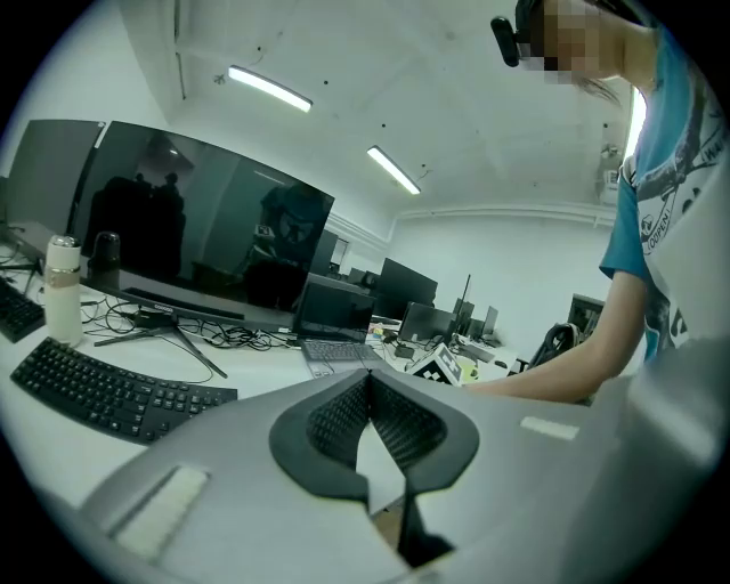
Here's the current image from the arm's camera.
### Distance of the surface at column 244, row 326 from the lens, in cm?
34.2 centimeters.

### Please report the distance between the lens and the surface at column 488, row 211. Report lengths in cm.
Approximately 244.8 centimeters.

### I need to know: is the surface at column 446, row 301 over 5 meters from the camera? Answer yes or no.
no

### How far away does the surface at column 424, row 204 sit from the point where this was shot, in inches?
141.0 inches from the camera.

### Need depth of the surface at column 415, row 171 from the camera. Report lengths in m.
Somewhere near 2.754 meters.

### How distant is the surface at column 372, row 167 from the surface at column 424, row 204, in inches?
Estimated: 56.9 inches.

